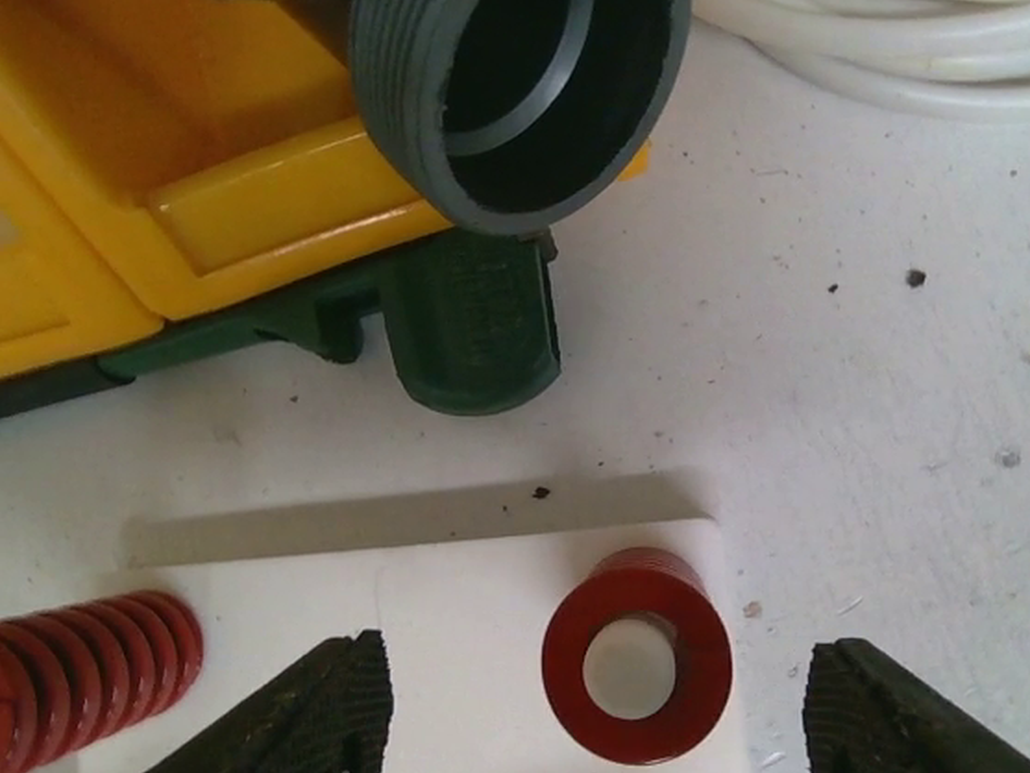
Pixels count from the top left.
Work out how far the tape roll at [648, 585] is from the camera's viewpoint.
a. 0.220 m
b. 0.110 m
b
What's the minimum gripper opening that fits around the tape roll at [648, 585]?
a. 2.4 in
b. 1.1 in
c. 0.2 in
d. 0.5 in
b
